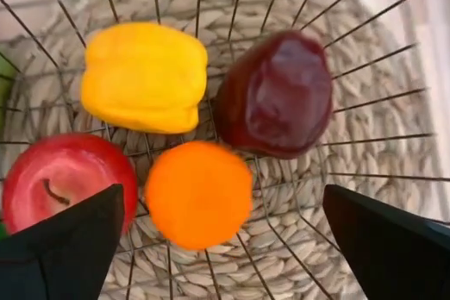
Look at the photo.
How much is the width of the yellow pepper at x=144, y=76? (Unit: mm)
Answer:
74 mm
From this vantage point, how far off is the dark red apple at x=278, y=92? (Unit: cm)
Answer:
16.9 cm
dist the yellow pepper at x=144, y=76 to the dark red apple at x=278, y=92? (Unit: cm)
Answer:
8.1 cm
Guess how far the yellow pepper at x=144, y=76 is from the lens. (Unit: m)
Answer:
0.161 m
